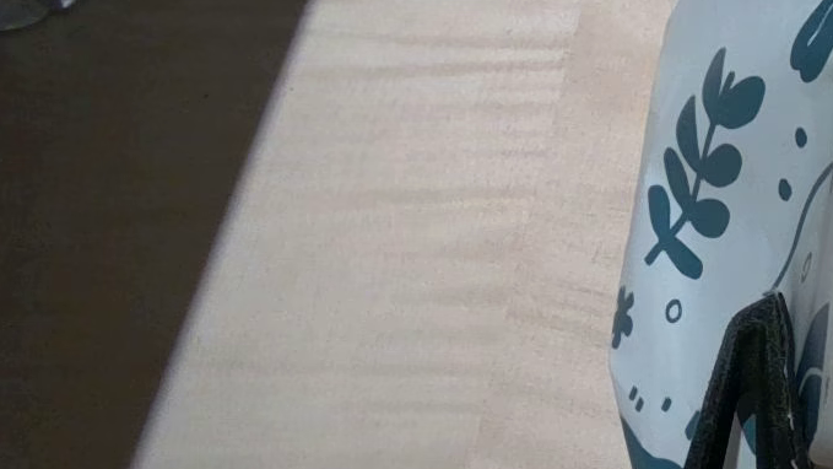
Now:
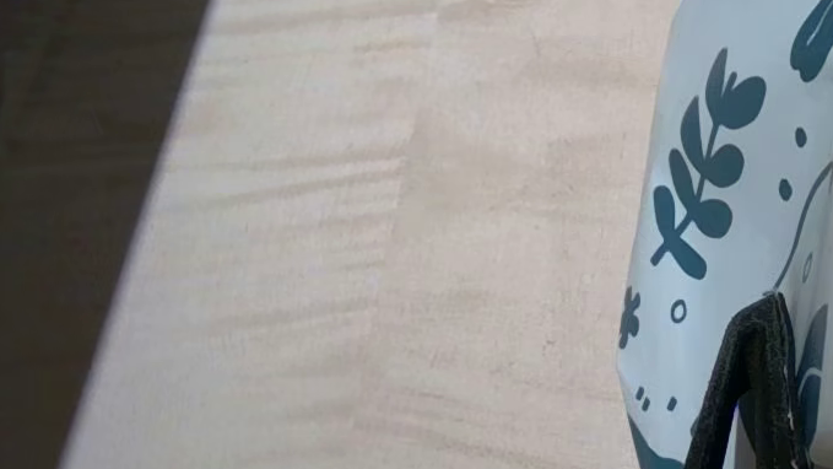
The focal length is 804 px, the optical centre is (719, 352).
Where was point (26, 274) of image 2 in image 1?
[153, 122]
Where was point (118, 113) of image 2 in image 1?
out of view
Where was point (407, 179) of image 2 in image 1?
[571, 72]
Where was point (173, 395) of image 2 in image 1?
[311, 263]
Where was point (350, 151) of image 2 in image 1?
[509, 37]
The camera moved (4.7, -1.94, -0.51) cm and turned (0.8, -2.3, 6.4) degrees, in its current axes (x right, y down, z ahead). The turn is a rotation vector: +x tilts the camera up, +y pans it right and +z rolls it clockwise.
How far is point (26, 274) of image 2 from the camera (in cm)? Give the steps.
Match in image 1: (153, 122)
Lens distortion: too large to triangulate
Estimated depth ≈ 22.3 cm
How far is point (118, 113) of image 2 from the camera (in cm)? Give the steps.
Match in image 1: out of view, so can't triangulate
Estimated depth ≈ 23.8 cm
